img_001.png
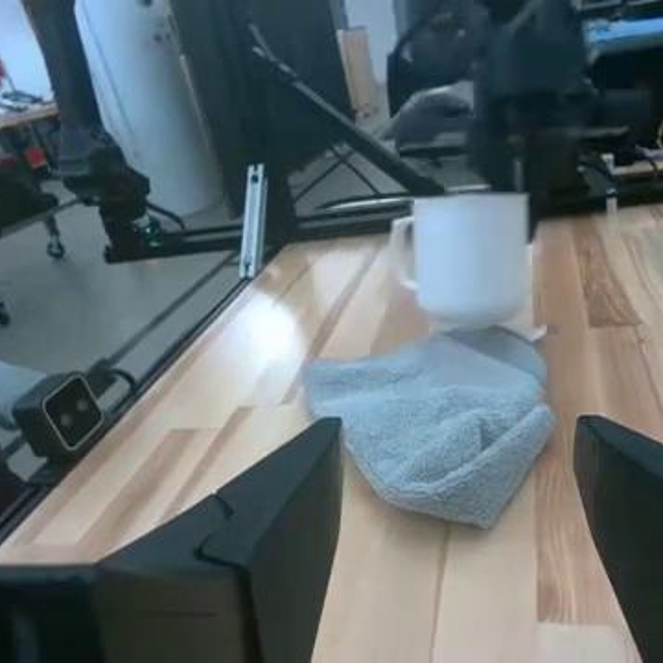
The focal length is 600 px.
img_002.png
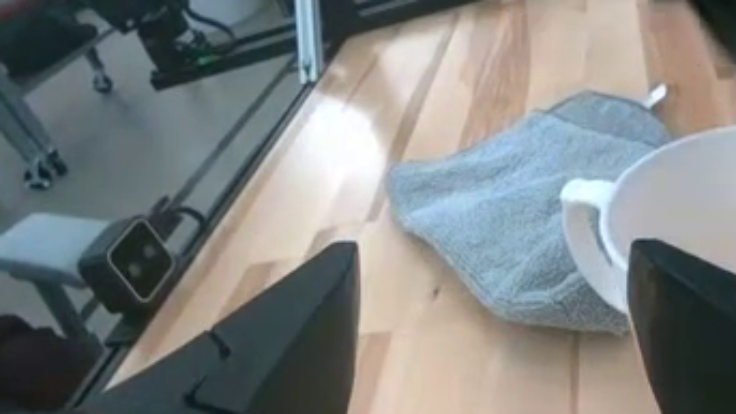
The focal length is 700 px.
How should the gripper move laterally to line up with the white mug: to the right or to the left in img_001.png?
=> Right
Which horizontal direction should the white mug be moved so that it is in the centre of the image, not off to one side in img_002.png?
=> Left
